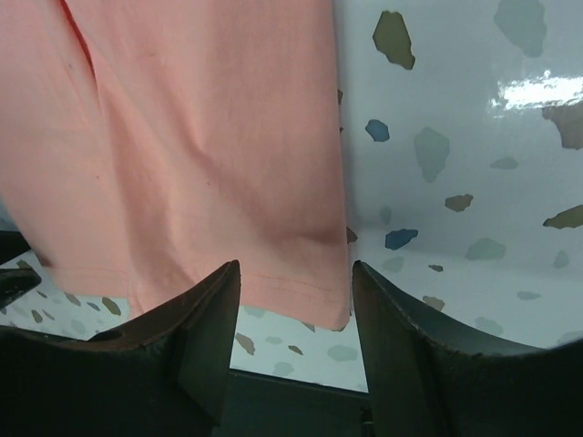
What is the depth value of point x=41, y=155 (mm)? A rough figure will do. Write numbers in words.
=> two hundred two millimetres
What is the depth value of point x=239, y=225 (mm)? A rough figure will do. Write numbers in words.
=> one hundred sixty-six millimetres
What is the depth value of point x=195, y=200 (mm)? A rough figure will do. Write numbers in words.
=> one hundred sixty-six millimetres
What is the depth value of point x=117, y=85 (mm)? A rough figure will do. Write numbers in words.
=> one hundred fifty-six millimetres
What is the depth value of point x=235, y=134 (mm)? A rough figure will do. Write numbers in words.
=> one hundred forty-five millimetres
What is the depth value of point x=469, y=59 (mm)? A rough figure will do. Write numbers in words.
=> one hundred thirteen millimetres
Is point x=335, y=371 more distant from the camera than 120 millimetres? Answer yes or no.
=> yes
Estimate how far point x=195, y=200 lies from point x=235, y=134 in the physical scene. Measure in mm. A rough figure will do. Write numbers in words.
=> forty millimetres
